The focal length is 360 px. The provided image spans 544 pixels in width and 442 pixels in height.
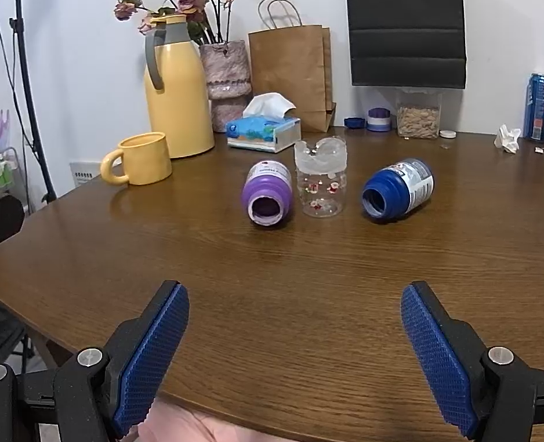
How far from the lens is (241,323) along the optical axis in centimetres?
30.4

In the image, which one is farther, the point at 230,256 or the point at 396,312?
the point at 230,256

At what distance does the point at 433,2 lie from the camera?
558 mm

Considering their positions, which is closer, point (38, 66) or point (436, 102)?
point (436, 102)

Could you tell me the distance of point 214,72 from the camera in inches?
32.40

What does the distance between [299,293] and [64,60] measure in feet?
4.525

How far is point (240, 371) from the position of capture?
10.08 inches

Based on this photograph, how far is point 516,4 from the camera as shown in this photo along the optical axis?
22.46 inches

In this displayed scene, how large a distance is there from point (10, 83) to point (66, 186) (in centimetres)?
66.9

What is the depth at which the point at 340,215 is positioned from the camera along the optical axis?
1.519 feet

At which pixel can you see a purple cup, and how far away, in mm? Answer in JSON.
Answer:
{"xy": [267, 194], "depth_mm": 418}

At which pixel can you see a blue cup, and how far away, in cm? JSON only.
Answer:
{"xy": [396, 191], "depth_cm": 40.0}

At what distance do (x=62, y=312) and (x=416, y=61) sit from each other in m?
0.736

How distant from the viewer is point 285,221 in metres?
0.463

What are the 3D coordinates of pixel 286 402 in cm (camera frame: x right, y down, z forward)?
(0.8, 12.8, 22.7)

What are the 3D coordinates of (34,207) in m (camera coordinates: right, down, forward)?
(-1.340, -0.043, 1.687)

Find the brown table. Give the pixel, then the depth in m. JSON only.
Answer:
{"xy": [504, 260], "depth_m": 0.329}

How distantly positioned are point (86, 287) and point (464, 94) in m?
0.862

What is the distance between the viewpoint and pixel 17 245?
17.98 inches

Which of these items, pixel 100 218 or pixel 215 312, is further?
pixel 100 218
